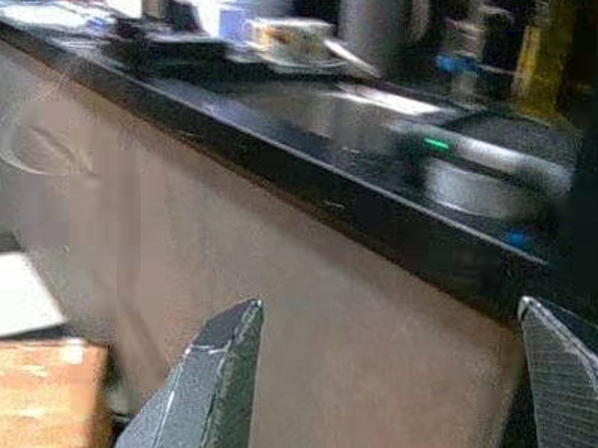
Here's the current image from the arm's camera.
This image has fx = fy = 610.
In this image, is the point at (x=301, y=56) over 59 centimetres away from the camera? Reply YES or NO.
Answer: YES
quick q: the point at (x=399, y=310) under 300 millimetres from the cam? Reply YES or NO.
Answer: NO
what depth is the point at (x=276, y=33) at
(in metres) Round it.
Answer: It's 1.32 metres away.
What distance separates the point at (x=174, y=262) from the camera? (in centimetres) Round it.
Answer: The camera is 95 centimetres from the point at (x=174, y=262).
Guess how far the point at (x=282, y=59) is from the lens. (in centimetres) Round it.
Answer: Approximately 132 centimetres.
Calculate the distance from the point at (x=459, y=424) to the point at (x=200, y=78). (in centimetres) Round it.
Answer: Close to 77 centimetres.
